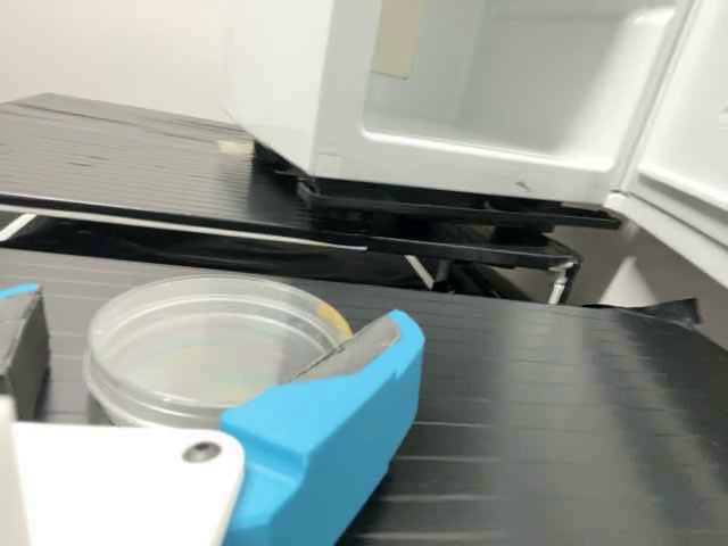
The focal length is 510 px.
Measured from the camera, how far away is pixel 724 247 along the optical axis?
0.33 metres

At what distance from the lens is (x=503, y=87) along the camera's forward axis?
602 millimetres

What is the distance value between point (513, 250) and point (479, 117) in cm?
27.4

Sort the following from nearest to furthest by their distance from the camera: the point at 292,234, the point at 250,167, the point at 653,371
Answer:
the point at 653,371 → the point at 292,234 → the point at 250,167

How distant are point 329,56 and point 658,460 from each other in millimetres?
281

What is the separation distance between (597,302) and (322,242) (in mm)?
308

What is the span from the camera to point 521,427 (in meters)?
0.18

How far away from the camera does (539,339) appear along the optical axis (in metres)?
0.26

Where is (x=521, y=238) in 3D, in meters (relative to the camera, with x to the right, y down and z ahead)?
(0.142, -0.031, 0.463)

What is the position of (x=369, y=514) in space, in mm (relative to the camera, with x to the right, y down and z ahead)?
(1, 64, 136)

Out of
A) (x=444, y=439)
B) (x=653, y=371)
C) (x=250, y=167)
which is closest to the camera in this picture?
(x=444, y=439)

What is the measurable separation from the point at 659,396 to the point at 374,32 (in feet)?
0.86

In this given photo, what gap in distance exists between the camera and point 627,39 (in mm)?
458

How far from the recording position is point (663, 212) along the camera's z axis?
0.40 meters

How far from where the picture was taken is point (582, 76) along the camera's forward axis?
0.50 m

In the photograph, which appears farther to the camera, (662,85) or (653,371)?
(662,85)

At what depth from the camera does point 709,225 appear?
338 mm

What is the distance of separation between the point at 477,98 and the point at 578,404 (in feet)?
1.70

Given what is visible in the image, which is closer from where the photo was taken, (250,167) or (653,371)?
(653,371)

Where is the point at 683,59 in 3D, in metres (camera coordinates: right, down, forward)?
(0.258, -0.172, 0.416)

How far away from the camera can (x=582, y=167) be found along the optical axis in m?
0.45

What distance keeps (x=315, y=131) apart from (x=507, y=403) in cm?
22.3

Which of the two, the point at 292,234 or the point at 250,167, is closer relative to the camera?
the point at 292,234
